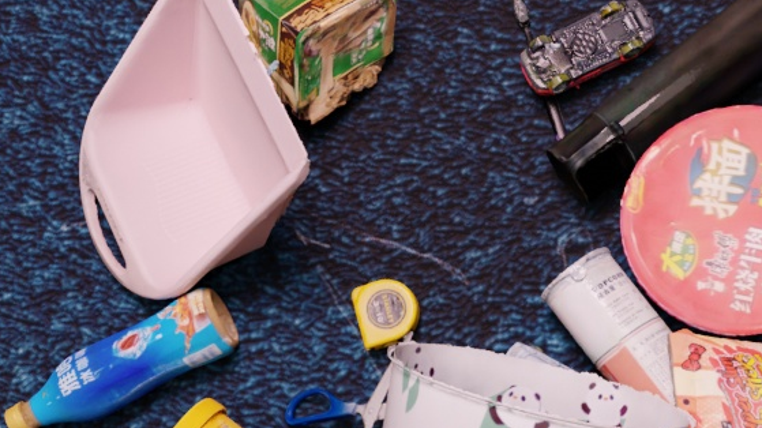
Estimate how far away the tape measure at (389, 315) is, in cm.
110.3
